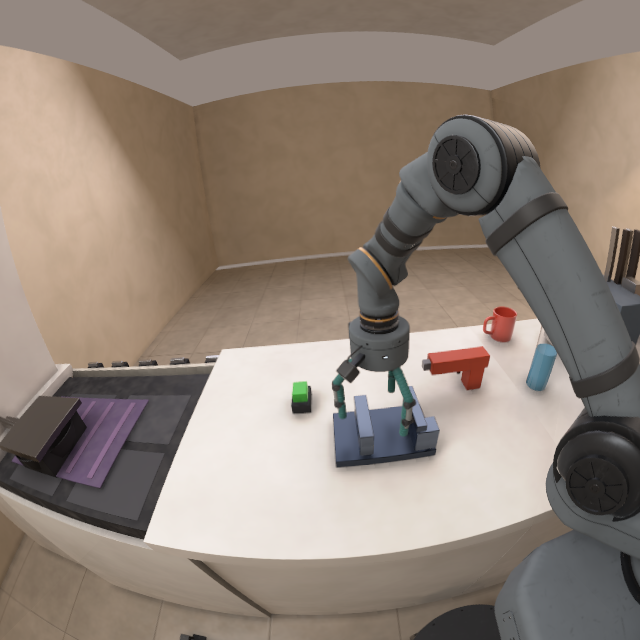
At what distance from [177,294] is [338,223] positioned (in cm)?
285.5

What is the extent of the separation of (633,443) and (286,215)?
5.28 meters

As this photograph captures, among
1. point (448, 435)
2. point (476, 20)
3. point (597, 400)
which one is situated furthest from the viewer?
point (476, 20)

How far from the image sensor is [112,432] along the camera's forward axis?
705mm

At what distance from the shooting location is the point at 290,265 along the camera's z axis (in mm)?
4919

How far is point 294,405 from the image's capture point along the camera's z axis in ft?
2.29

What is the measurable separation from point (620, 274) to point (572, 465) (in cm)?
87.1

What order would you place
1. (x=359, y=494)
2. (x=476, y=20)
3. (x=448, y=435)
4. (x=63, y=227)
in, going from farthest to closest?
(x=476, y=20) → (x=63, y=227) → (x=448, y=435) → (x=359, y=494)

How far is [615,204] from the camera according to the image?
2.12 metres

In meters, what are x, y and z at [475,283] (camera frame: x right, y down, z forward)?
(1.963, -0.461, 3.581)

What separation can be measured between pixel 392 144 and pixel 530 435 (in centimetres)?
506.2

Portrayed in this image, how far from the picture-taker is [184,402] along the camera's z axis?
83.0cm

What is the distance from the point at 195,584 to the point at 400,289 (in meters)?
3.46

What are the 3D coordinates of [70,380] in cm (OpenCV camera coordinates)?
(-101.1, 24.5, 96.2)

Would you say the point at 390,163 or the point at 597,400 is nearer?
the point at 597,400

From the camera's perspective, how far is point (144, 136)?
110.12 inches

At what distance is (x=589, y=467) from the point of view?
0.508 ft

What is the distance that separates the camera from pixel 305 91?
4.05 meters

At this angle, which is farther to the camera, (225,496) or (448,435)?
(448,435)

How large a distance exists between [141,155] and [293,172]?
2.53 m

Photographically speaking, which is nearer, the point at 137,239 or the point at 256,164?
the point at 137,239

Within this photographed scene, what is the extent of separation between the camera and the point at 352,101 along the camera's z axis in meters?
4.13

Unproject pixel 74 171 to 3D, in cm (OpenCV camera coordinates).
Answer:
(-200.7, -121.4, 178.2)
